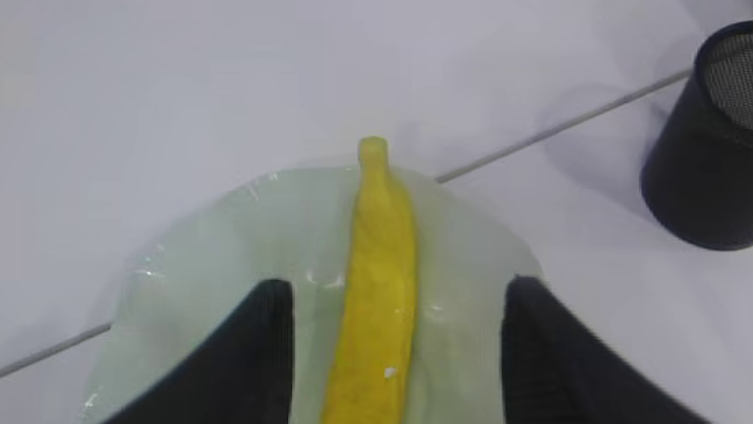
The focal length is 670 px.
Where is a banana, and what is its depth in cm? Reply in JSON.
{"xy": [378, 322], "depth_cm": 32.0}
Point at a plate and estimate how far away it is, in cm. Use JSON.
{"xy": [209, 310], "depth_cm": 35.0}
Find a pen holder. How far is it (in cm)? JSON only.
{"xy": [745, 137], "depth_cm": 30.8}
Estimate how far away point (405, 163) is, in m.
0.423
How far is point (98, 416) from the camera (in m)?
0.314
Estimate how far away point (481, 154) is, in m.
0.426
